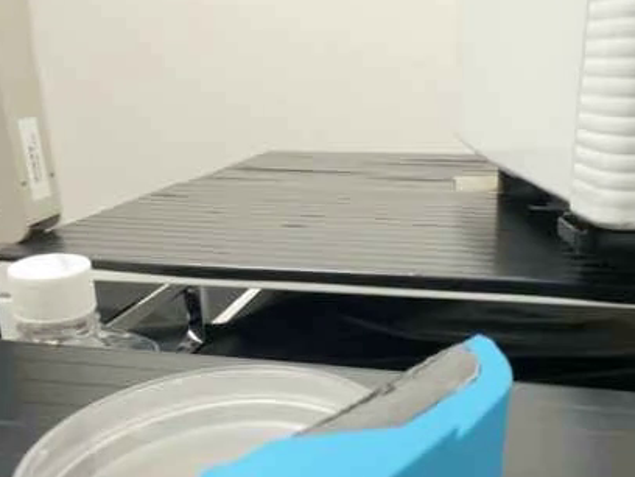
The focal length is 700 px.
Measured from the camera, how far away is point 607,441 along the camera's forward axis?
0.201 meters

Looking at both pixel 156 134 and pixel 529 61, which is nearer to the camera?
pixel 529 61

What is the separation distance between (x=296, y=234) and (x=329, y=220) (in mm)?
50

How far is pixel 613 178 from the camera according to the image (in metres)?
0.285

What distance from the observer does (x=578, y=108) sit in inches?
12.22

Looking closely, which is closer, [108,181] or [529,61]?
[529,61]

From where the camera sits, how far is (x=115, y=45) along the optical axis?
1056mm

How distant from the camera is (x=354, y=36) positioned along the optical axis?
0.965 meters

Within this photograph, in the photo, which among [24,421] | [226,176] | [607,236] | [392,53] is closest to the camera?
[24,421]

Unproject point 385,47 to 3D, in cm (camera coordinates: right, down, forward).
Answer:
(9.2, -25.6, 95.8)

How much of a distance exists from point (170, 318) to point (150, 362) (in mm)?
437

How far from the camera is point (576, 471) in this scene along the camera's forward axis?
18.7 centimetres

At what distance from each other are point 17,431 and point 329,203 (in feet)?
1.262

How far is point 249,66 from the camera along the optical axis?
3.321 ft

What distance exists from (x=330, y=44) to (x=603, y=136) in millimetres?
730

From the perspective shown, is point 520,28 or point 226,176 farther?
point 226,176

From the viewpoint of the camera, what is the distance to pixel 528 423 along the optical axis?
0.703 ft

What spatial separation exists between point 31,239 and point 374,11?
614 millimetres

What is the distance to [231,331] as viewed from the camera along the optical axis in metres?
0.706

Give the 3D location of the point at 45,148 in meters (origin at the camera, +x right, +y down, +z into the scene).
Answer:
(-0.179, -0.059, 0.493)

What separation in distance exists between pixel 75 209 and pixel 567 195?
95.1 centimetres

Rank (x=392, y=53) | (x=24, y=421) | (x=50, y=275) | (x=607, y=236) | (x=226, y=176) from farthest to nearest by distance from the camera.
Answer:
(x=392, y=53) > (x=226, y=176) > (x=50, y=275) > (x=607, y=236) > (x=24, y=421)

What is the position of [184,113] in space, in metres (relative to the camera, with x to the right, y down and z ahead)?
(-0.190, -0.180, 1.053)
